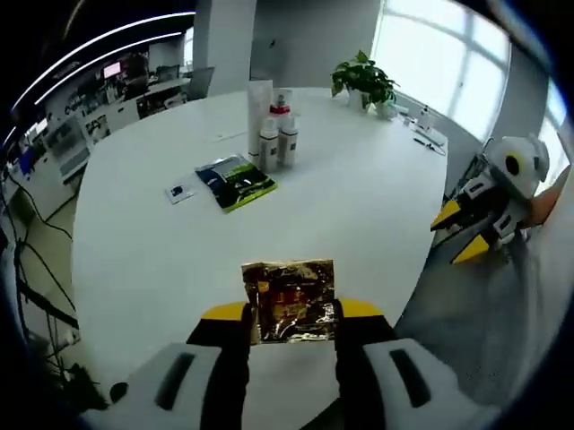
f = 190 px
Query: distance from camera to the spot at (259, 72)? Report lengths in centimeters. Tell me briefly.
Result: Around 276.2 cm.
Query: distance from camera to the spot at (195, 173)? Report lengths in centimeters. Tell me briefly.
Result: Around 36.6 cm.
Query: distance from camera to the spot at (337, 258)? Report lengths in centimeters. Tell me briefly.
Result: Around 27.1 cm.
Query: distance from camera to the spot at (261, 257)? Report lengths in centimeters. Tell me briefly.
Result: Around 25.8 cm.
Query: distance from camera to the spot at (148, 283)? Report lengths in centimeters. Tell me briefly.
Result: Around 19.9 cm.
